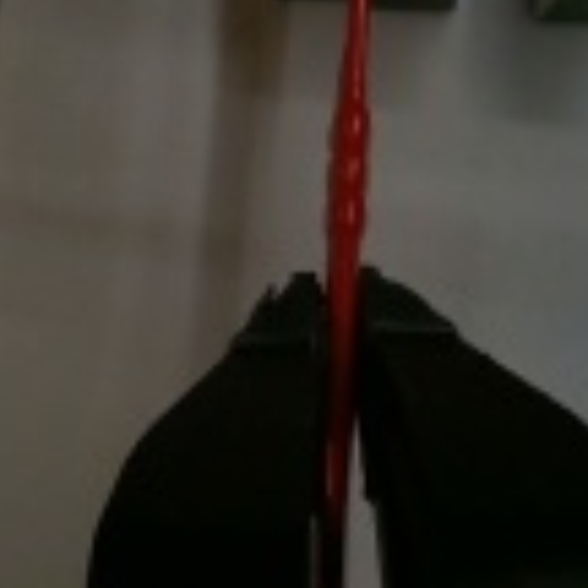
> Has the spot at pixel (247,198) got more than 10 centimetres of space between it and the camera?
yep
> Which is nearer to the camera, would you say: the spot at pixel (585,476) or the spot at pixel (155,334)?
the spot at pixel (585,476)
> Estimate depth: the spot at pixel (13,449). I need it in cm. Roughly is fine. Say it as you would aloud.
twenty-three centimetres
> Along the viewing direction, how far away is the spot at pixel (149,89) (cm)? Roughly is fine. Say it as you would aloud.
twenty-two centimetres
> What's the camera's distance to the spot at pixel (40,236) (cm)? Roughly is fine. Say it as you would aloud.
twenty-three centimetres
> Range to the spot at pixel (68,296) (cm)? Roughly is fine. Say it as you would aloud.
twenty-three centimetres
